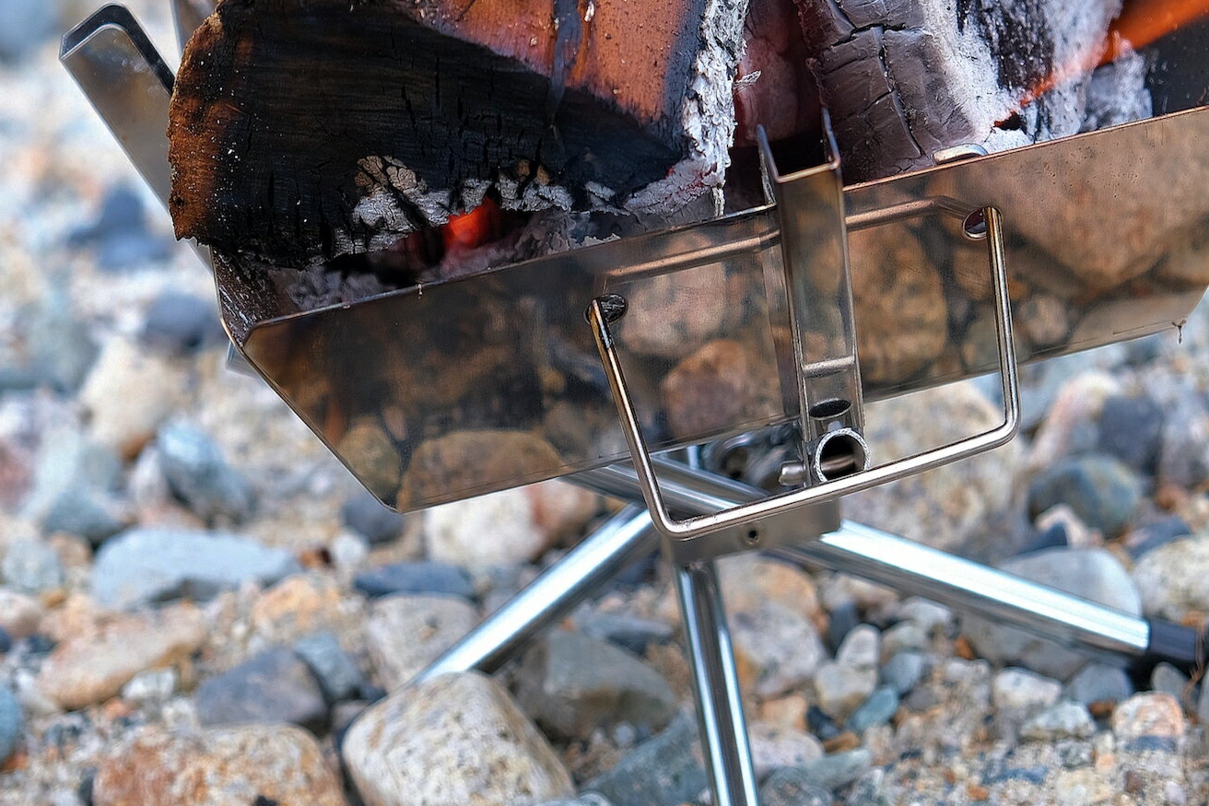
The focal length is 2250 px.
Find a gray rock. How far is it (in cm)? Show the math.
Position in the image: (181, 566)
Opposite edges: (93, 571), (295, 558)
Span in the image = sqrt((295 - 93)^2 + (571 - 558)^2) = 202 px
Physical span: about 6.2 cm
Distance = focal length * physical span / span in the image = 2250 * 6.2 / 202 = 69.1 cm
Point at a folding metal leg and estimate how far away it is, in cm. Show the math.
Position in the image: (932, 573)
Opposite edges: (578, 475), (1202, 657)
Span in the image = sqrt((1202 - 578)^2 + (657 - 475)^2) = 650 px
Physical span: about 17.3 cm
Distance = focal length * physical span / span in the image = 2250 * 17.3 / 650 = 59.9 cm
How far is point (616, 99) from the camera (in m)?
0.474
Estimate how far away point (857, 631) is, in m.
0.641
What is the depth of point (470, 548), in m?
0.696
